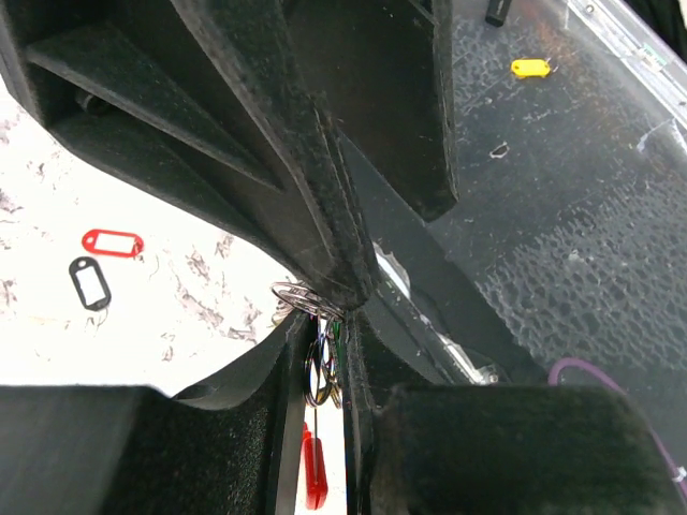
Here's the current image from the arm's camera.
(1) 16 cm — is point (6, 147) closer than that to the camera?
Solution: no
(2) Would you say point (134, 91) or point (602, 317) is farther from the camera?
Solution: point (602, 317)
(3) Can you tell me which is farther away, point (560, 247) or point (54, 63)?
Solution: point (560, 247)
(4) Tell me the distance from the viewpoint to point (466, 190).
Solution: 43.9 cm
(5) How far into the scene is point (60, 59), counting from the camera?
Solution: 7.1 cm
(6) distance point (60, 59) and point (602, 317)
Solution: 48.0 cm
